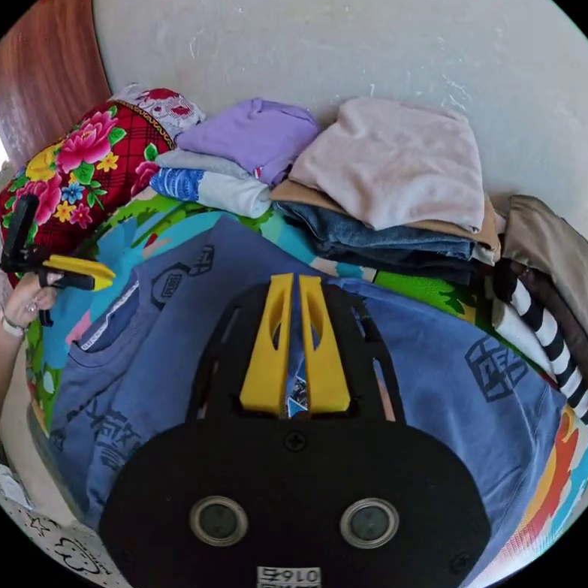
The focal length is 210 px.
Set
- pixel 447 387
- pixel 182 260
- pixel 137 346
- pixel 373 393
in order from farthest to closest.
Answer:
1. pixel 182 260
2. pixel 137 346
3. pixel 447 387
4. pixel 373 393

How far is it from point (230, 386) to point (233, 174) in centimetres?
36.3

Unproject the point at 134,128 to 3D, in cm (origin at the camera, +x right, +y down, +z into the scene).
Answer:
(-46.2, -46.4, 38.1)

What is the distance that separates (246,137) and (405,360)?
17.31 inches

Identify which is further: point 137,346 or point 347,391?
point 137,346

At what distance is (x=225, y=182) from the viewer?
329mm

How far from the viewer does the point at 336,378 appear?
6.8 centimetres

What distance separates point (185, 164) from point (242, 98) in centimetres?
31.9

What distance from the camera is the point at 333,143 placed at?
0.818ft

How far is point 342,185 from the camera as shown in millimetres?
219

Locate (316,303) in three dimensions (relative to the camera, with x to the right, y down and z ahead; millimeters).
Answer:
(11, 4, 98)

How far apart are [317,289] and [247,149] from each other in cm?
33.7

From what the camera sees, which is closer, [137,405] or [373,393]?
[373,393]

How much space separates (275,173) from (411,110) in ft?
0.93

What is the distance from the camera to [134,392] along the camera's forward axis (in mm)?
196

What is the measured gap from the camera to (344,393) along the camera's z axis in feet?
0.21

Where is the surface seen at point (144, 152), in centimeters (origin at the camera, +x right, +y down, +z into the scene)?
(-42.3, -38.8, 41.9)

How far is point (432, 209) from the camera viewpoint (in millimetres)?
183

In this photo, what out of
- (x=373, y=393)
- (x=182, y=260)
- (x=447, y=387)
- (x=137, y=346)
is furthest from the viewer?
(x=182, y=260)

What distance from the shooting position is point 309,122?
1.177 ft

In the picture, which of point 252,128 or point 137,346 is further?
point 252,128

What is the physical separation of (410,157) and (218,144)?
1.101ft

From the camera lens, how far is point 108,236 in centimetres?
37.6
